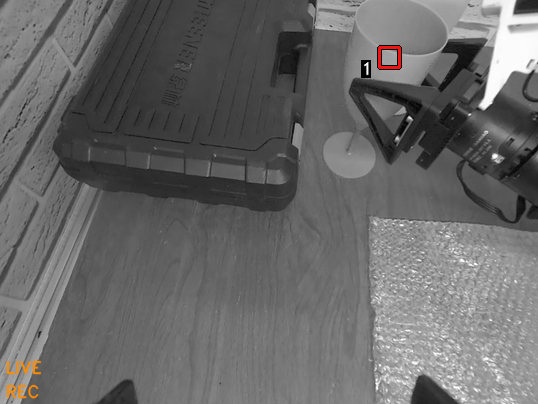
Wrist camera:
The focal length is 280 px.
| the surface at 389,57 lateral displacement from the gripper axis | right 98 mm |
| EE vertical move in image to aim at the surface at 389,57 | up |
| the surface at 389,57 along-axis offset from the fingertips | 221 mm |
